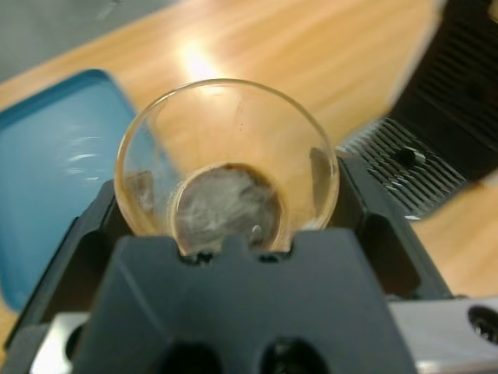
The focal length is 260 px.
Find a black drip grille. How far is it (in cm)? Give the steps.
Position in the image: (412, 172)
Endpoints: (368, 126), (441, 204)
Apparent size = sqrt((441 - 368)**2 + (204 - 126)**2) = 107 px
True size ~ 7.9 cm
Depth = focal length * true size / apparent size = 260 * 7.9 / 107 = 19.2 cm
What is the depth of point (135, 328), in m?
0.043
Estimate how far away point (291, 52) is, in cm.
30.3
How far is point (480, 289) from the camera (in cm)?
17.7
